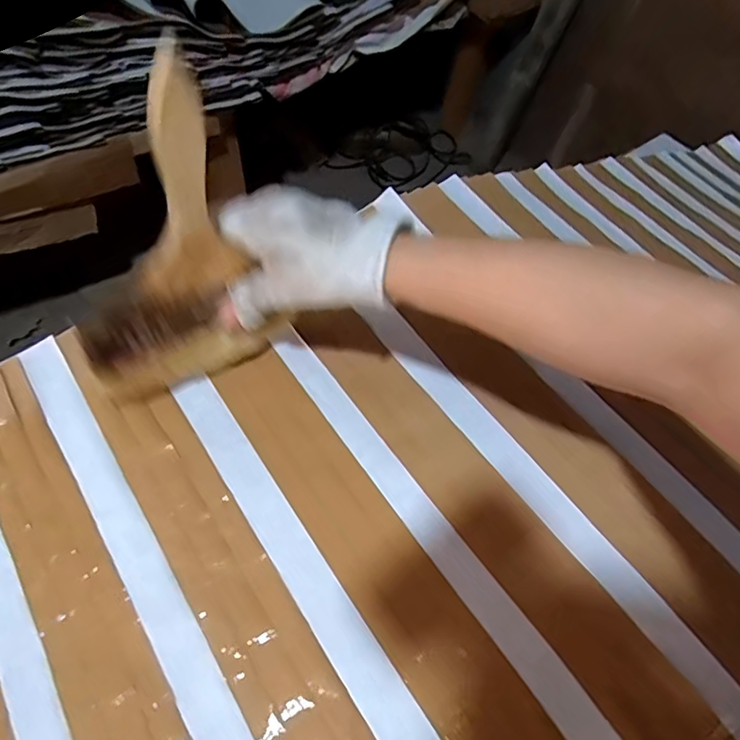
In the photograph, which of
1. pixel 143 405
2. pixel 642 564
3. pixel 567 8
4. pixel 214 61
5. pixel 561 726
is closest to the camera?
pixel 561 726

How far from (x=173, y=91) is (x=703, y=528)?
42.5cm

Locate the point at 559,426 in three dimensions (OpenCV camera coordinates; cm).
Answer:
(14.6, 4.4, 41.4)

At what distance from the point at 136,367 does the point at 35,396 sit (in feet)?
0.295

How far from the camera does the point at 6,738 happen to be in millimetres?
286

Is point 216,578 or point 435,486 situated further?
point 435,486

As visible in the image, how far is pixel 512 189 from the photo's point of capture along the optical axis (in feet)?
1.967

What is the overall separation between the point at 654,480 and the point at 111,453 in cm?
38.7

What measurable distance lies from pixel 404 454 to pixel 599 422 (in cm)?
15.4

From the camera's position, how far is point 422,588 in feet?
1.127

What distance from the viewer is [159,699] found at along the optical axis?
11.81 inches

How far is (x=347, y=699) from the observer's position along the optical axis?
304mm

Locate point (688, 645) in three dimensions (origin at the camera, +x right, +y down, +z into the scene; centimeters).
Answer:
(19.7, 17.1, 33.1)

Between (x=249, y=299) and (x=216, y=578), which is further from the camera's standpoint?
(x=249, y=299)

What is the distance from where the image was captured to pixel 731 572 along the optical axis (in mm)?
358

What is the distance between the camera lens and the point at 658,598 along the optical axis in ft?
1.129

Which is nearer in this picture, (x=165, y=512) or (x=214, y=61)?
(x=165, y=512)

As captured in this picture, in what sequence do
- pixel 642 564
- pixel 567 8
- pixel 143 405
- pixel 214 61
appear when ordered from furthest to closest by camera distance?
pixel 567 8, pixel 214 61, pixel 143 405, pixel 642 564

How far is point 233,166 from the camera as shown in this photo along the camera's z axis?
4.460 feet

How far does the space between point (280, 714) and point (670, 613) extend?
24.7 centimetres

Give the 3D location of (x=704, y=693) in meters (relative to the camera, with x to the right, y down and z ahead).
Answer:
(0.199, 0.193, 0.318)

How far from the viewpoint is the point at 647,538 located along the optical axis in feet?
1.203

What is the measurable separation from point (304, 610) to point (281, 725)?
60 millimetres
